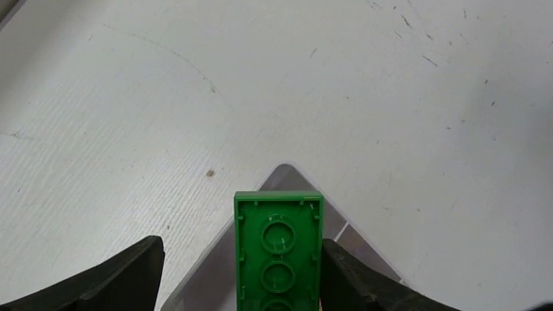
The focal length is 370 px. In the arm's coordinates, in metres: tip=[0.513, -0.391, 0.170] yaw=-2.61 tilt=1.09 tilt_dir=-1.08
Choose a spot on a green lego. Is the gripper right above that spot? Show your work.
Green lego: pixel (278, 224)
Going straight down, the gripper lands at: (237, 246)
Offset right in the image ≈ 0.013 m
Offset up in the image ≈ 0.006 m
Image right, in the arm's axes = (cos(yaw), sin(yaw)) = (cos(-2.61), sin(-2.61)) = (-0.862, -0.507)
Image up, in the arm's axes = (-sin(yaw), cos(yaw)) = (0.507, -0.862)
Move = offset right · image right + offset up · image up = 0.013 · (-0.862, -0.507) + 0.006 · (0.507, -0.862) = (-0.008, -0.012) m
Target = tip + move = (0.513, -0.391) + (-0.008, -0.012) = (0.505, -0.403) m
Distance to move = √((-0.008)² + (-0.012)²) = 0.014 m
Lined up (within 0.02 m)? 0.014 < 0.02, so yes
